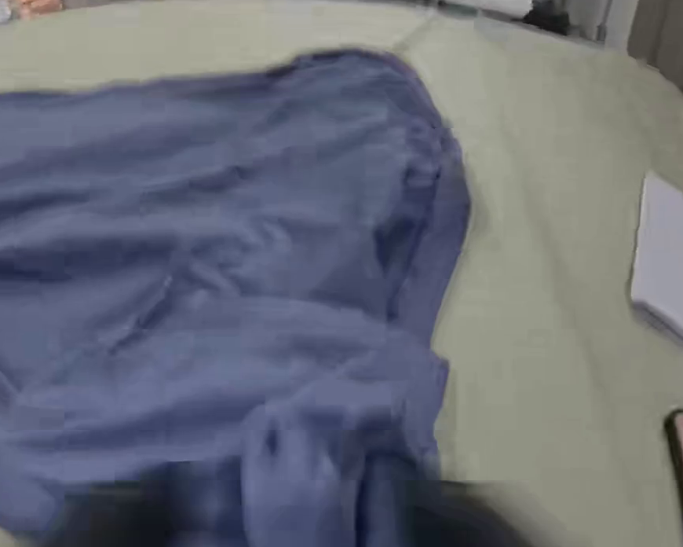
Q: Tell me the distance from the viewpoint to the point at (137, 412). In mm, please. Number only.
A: 143
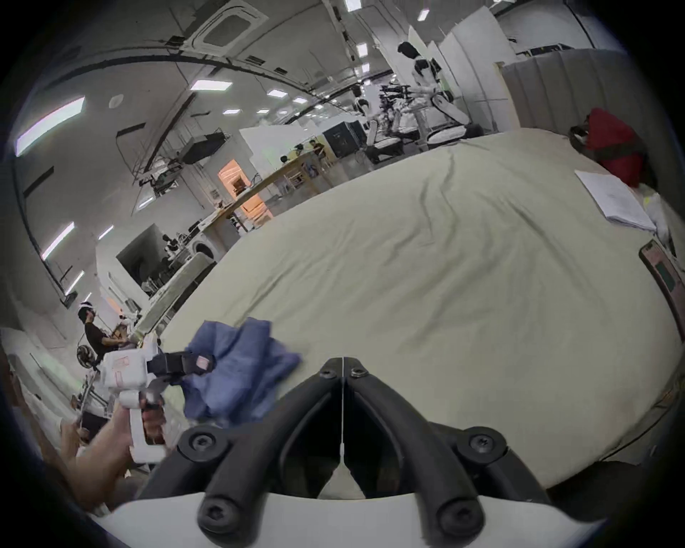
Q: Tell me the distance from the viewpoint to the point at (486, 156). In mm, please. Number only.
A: 479
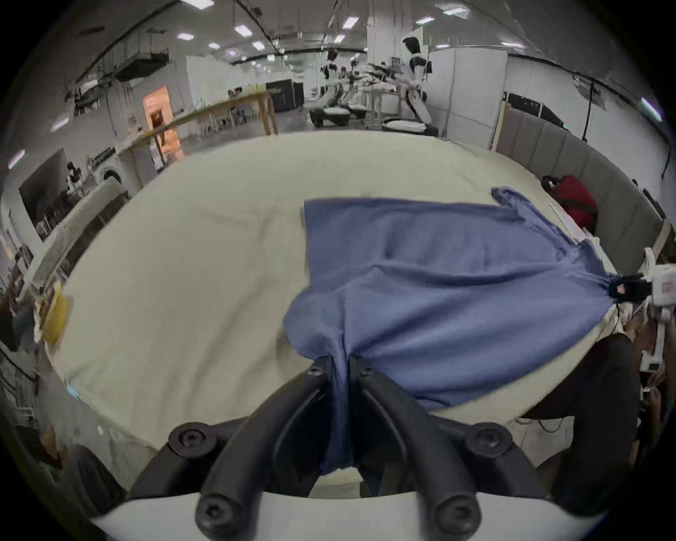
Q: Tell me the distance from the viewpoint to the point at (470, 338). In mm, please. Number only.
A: 136
